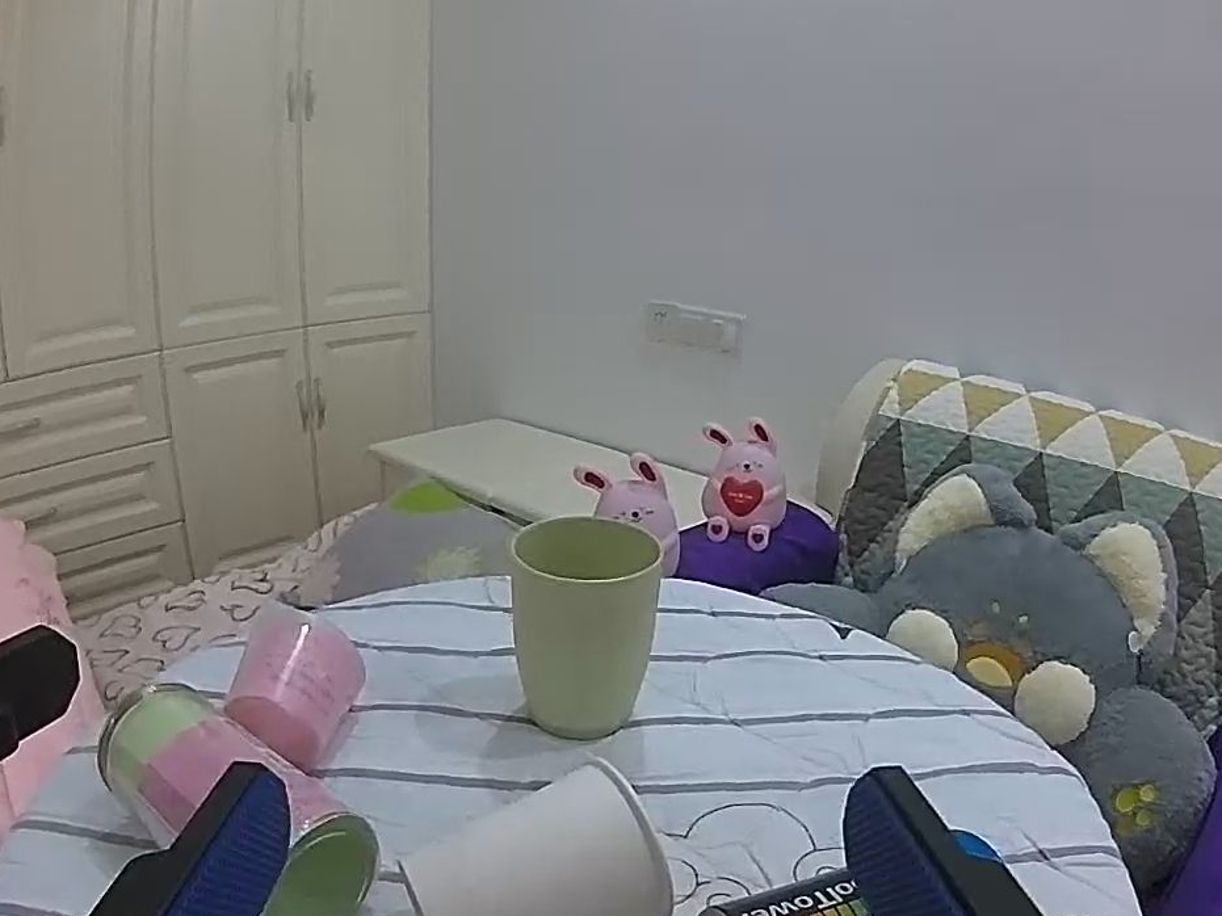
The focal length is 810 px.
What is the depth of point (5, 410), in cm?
154.5
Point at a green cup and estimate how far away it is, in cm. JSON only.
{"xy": [558, 601], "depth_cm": 39.4}
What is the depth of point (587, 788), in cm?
29.2
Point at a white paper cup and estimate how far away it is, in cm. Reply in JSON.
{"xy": [565, 868], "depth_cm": 27.0}
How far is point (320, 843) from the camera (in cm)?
28.0
